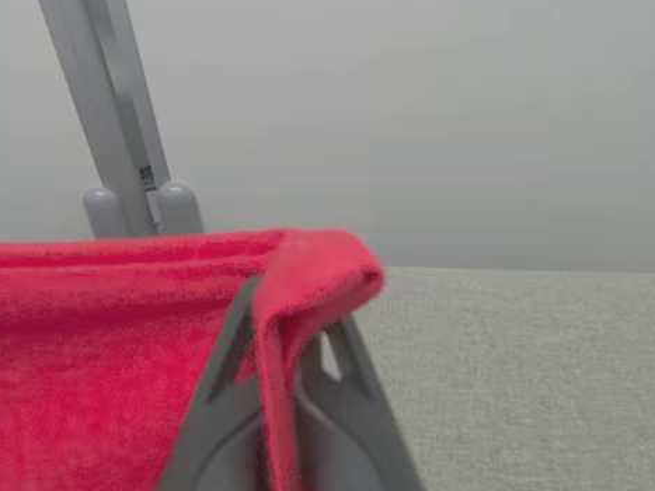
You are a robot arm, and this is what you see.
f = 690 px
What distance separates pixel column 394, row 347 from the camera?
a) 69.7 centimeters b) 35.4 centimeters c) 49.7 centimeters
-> b
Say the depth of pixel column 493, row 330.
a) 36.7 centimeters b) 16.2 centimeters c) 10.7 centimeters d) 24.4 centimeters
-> a
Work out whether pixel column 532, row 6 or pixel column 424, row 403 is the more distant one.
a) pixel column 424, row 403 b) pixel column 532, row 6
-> b
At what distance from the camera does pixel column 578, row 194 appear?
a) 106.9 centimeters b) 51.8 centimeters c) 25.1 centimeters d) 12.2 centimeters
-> b
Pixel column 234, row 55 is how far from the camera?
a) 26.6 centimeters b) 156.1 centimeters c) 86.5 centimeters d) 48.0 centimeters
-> d
